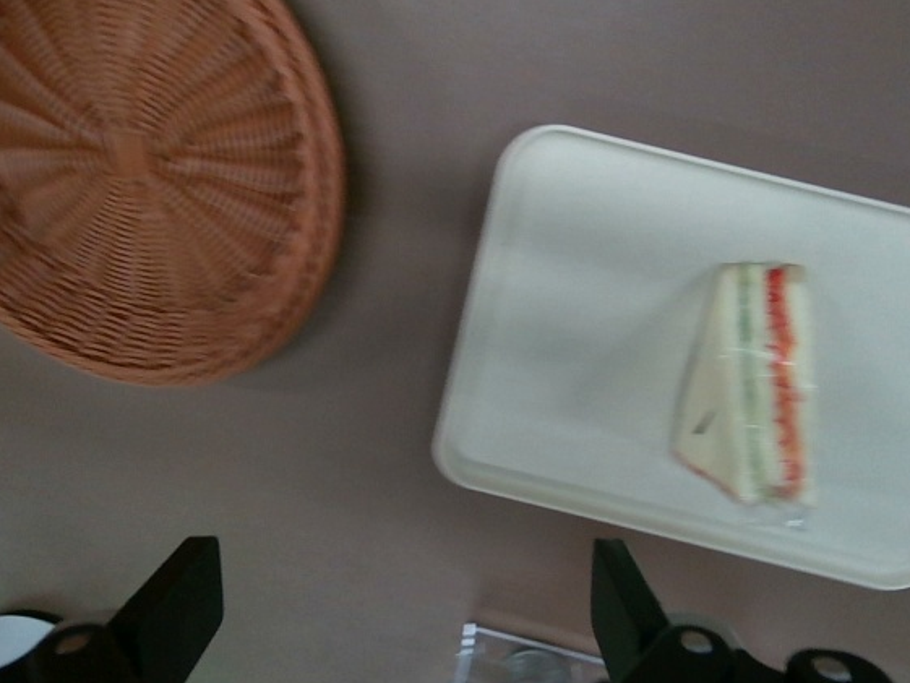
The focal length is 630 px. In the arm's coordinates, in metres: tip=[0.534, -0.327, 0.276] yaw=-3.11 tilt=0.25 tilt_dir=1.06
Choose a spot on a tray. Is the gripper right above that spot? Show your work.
Tray: pixel (607, 232)
Going straight down, the gripper lands at: (491, 269)
Offset right in the picture ≈ 0.073 m
Offset up in the picture ≈ 0.027 m
Picture right, in the arm's axes = (cos(yaw), sin(yaw)) = (cos(-3.11), sin(-3.11)) = (-1.000, -0.032)
Picture up, in the arm's axes = (-sin(yaw), cos(yaw)) = (0.032, -1.000)
Move = offset right * picture right + offset up * picture up = 0.073 * (-1.000, -0.032) + 0.027 * (0.032, -1.000) = (-0.072, -0.029) m
Goal = tip + move = (0.534, -0.327) + (-0.072, -0.029) = (0.462, -0.356) m
Length of the move = sqrt((-0.072)^2 + (-0.029)^2) = 0.078 m
Lined up (within 0.02 m)? 0.078 >= 0.02, so no
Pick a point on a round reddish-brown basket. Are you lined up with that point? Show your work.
Round reddish-brown basket: pixel (138, 148)
Going straight down, the gripper lands at: (491, 269)
Offset right in the picture ≈ -0.226 m
Offset up in the picture ≈ 0.078 m
Picture right, in the arm's axes = (cos(yaw), sin(yaw)) = (cos(-3.11), sin(-3.11)) = (-1.000, -0.032)
Picture up, in the arm's axes = (-sin(yaw), cos(yaw)) = (0.032, -1.000)
Move = offset right * picture right + offset up * picture up = -0.226 * (-1.000, -0.032) + 0.078 * (0.032, -1.000) = (0.228, -0.071) m
Goal = tip + move = (0.534, -0.327) + (0.228, -0.071) = (0.762, -0.398) m
Length of the move = sqrt(0.228^2 + (-0.071)^2) = 0.239 m
Lined up (within 0.02 m)? 0.239 >= 0.02, so no
